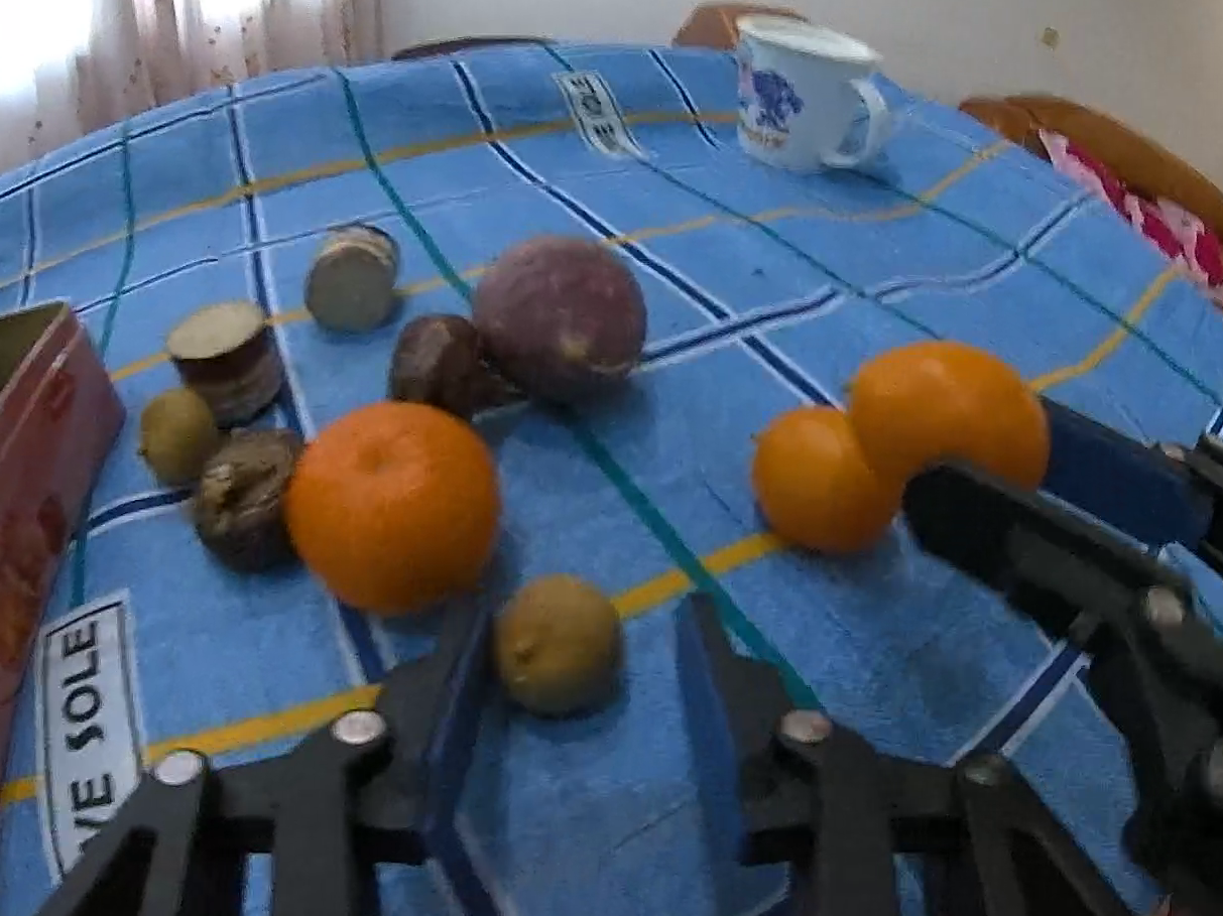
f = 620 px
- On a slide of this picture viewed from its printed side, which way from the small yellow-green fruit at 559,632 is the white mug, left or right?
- right
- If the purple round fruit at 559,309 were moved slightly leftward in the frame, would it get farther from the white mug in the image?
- yes
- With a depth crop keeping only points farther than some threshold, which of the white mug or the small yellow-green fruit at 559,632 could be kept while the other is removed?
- the white mug
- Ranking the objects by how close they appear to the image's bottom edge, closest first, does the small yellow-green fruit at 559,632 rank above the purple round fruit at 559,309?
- yes
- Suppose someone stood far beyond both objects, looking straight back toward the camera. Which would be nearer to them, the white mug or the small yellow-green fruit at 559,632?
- the white mug
